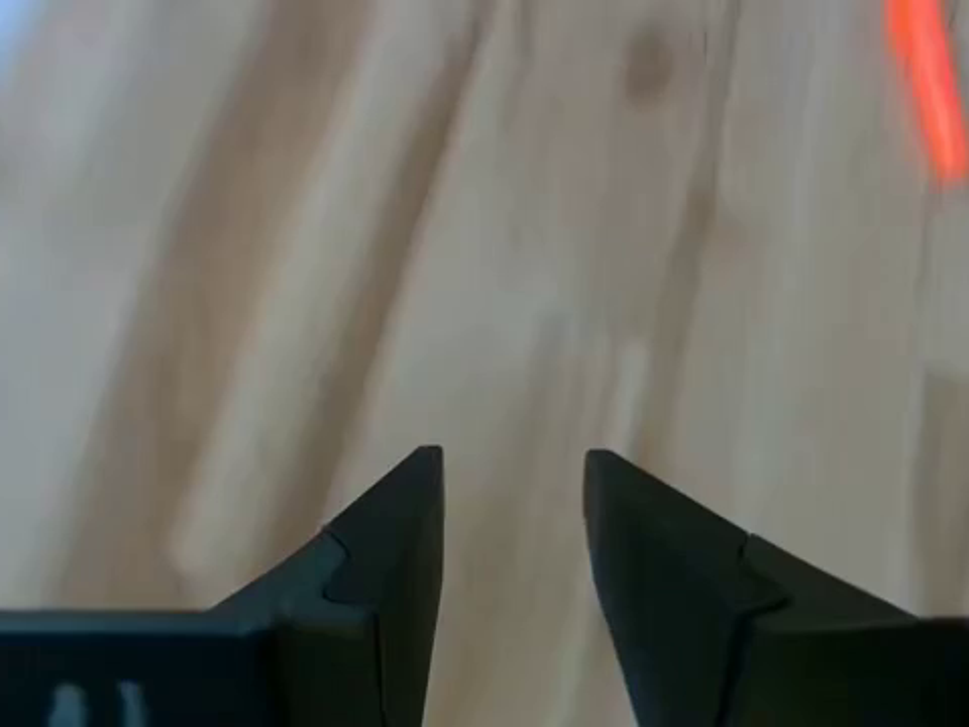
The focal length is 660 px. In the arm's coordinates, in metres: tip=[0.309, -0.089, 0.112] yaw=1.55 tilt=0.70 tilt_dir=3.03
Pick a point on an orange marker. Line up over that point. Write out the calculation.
Orange marker: at (941, 114)
Where the gripper would land: (474, 543)
Error right in the picture ≈ 0.176 m
Error up in the picture ≈ 0.155 m
Picture right, in the arm's axes = (cos(yaw), sin(yaw)) = (cos(1.55), sin(1.55)) = (0.021, 1.000)
Picture up, in the arm's axes = (-sin(yaw), cos(yaw)) = (-1.000, 0.021)
Move = error right × picture right + error up × picture up = 0.176 × (0.021, 1.000) + 0.155 × (-1.000, 0.021) = (-0.151, 0.179) m
Target = tip + move = (0.309, -0.089) + (-0.151, 0.179) = (0.158, 0.090) m
Distance to move = √((-0.151)² + 0.179²) = 0.234 m
Already lined up (within 0.02 m)? 0.234 ≥ 0.02, so no
